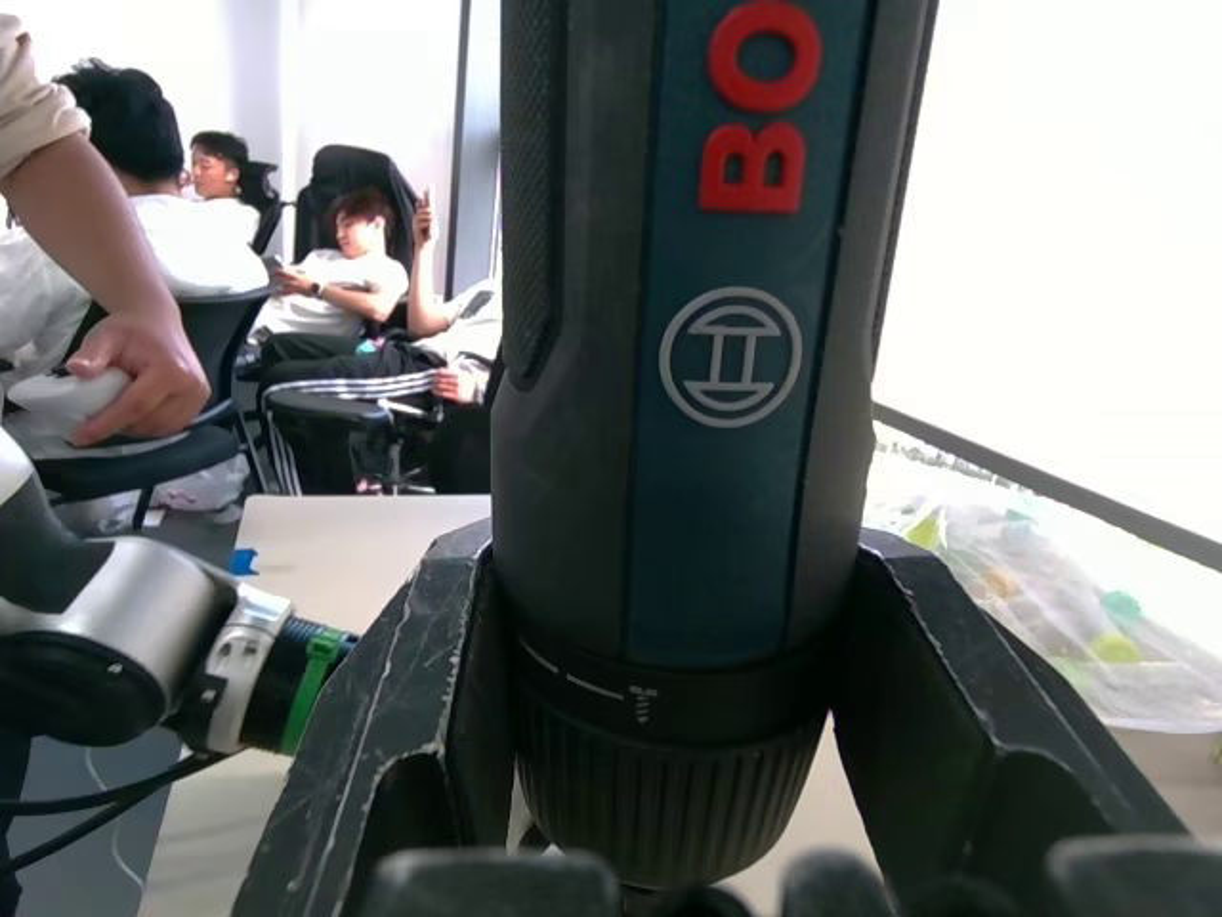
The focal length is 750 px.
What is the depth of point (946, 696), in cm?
6.1
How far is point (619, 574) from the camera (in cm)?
6.7
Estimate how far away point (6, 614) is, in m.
0.274
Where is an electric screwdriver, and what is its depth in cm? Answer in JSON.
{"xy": [688, 383], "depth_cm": 6.1}
